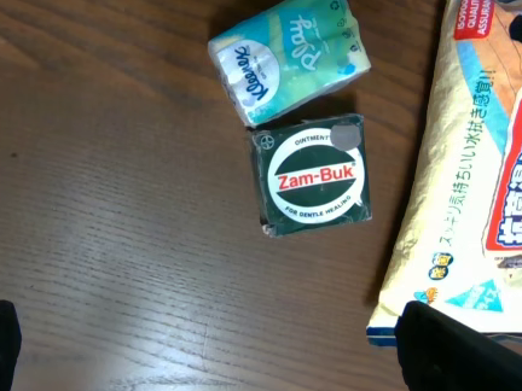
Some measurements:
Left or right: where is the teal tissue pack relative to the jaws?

Right

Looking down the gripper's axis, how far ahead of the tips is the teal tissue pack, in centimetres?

14.2 centimetres

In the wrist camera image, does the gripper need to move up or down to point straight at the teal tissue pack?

Up

